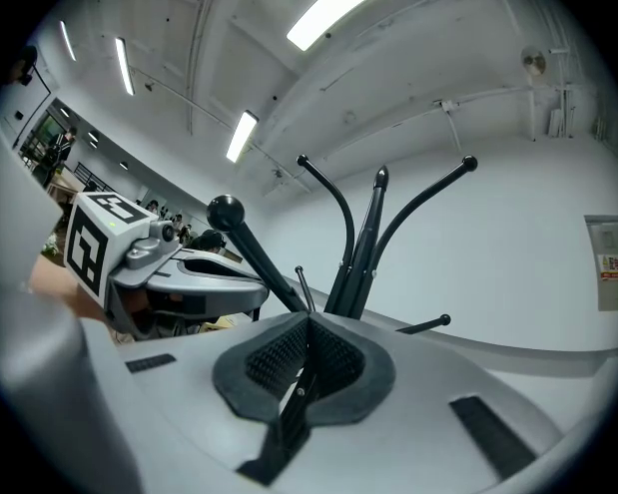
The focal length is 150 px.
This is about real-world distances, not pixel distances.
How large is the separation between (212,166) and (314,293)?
364.5 cm

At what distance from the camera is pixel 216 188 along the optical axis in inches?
122.50

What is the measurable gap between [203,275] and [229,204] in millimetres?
80

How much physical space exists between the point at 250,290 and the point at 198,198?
3.920m

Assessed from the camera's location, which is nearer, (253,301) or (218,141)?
(253,301)

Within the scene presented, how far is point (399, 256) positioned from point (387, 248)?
127 mm

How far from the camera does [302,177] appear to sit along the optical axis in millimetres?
2486

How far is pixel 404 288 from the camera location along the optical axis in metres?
0.890

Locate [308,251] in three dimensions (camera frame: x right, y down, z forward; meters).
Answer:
(-0.013, 0.063, 1.910)

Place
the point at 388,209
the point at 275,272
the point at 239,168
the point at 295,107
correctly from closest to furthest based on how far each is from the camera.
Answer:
the point at 275,272
the point at 388,209
the point at 295,107
the point at 239,168

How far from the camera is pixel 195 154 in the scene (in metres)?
2.697

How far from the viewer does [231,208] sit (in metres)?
0.077

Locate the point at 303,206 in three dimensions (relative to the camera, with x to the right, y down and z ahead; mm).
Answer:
(-108, -732, 2635)

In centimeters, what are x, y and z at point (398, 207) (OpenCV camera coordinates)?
(79.3, -34.8, 118.9)

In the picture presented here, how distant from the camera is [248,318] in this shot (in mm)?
1732

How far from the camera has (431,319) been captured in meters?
0.685

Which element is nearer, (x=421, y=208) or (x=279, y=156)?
(x=421, y=208)

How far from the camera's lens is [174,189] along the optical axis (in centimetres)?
332.1

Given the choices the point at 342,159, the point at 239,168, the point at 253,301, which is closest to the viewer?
the point at 253,301

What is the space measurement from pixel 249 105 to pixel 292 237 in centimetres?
218.6

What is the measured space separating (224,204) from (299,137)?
245.4 cm

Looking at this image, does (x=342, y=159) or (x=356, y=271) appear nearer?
(x=356, y=271)

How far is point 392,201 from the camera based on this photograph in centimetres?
126.5
